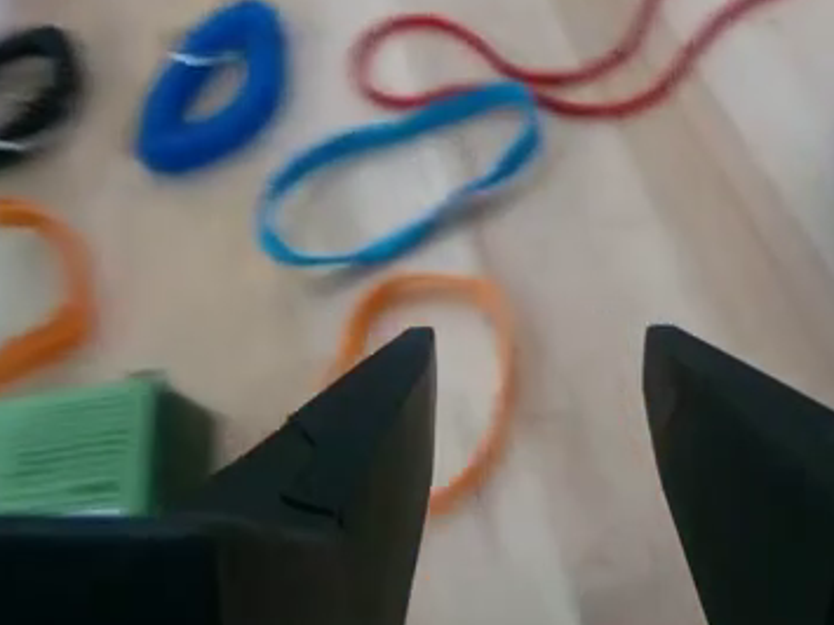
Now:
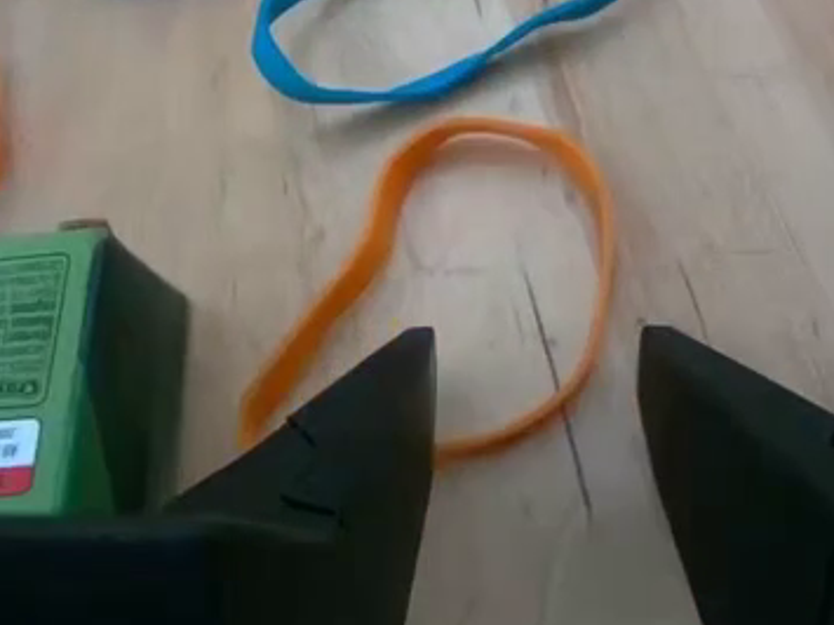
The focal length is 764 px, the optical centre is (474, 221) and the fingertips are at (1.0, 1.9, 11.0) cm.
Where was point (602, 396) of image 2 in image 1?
[511, 478]
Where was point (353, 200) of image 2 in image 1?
[330, 339]
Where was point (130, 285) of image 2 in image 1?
[178, 414]
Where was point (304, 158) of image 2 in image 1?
[296, 310]
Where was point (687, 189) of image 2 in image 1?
[569, 316]
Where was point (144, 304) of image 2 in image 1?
[189, 425]
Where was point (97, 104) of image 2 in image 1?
[154, 274]
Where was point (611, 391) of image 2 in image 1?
[518, 474]
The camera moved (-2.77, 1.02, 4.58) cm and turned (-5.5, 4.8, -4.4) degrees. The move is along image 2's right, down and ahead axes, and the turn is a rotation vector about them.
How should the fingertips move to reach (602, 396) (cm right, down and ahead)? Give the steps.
Same point in image 1: (511, 478)
Lens distortion: small
Corrected for the turn = (511, 478) rotated by (5.5, -4.8, 4.4) degrees = (430, 398)
Disparity in x = 430 − 602 = -172 px
Pixels from centre = 430 − 474 = -44 px
Depth = (focal length × move right − pixels from centre × move ahead) / disparity = (764 × (-2.77) − (-44) × 4.58) / (-172) = (-2116.28 − (-201.52)) / (-172) = -1914.76 / (-172) = 11.1 cm
Right of the camera = (x − centre x) × depth / focal length = (602 − 474) × 11.1 / 764 = 1.9 cm
Down from the camera = (y − centre y) × depth / focal length = (396 − 221) × 11.1 / 764 = 2.5 cm
From the fingertips = (right, down, depth) − fingertips = (1.9, 2.5, 11.1) − (1.0, 1.9, 11.0) = (0.9, 0.6, 0.1) cm
Between the fingers? yes
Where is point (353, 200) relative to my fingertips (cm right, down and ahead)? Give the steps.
Same point in image 1: (330, 339)
Lens distortion: small
Corrected for the turn = (330, 339) rotated by (5.5, -4.8, 4.4) degrees = (258, 252)
Disparity in x = 258 − 353 = -95 px
Pixels from centre = 258 − 474 = -216 px
Depth = (focal length × move right − pixels from centre × move ahead) / disparity = (764 × (-2.77) − (-216) × 4.58) / (-95) = (-2116.28 − (-989.28)) / (-95) = -1127 / (-95) = 11.9 cm
Right of the camera = (x − centre x) × depth / focal length = (353 − 474) × 11.9 / 764 = -1.9 cm
Down from the camera = (y − centre y) × depth / focal length = (200 − 221) × 11.9 / 764 = -0.3 cm
From the fingertips = (right, down, depth) − fingertips = (-1.9, -0.3, 11.9) − (1.0, 1.9, 11.0) = (-2.9, -2.2, 0.9) cm
Between the fingers? no
